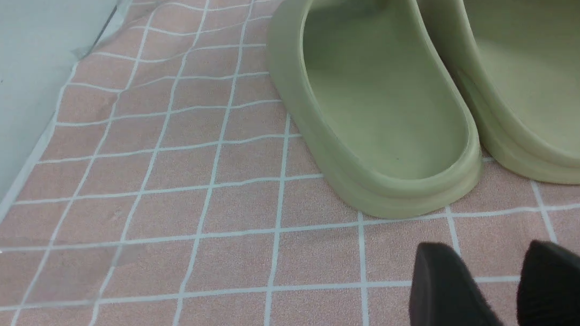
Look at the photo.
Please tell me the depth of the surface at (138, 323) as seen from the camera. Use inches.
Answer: 10.4 inches from the camera.
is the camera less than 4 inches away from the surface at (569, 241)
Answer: No
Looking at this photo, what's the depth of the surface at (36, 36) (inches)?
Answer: The camera is 21.8 inches from the surface at (36, 36).
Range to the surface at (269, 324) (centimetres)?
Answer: It's roughly 24.6 centimetres from the lens.
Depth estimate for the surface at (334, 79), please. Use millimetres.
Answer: I'd say 336 millimetres.
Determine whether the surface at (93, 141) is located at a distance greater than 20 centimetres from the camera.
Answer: Yes
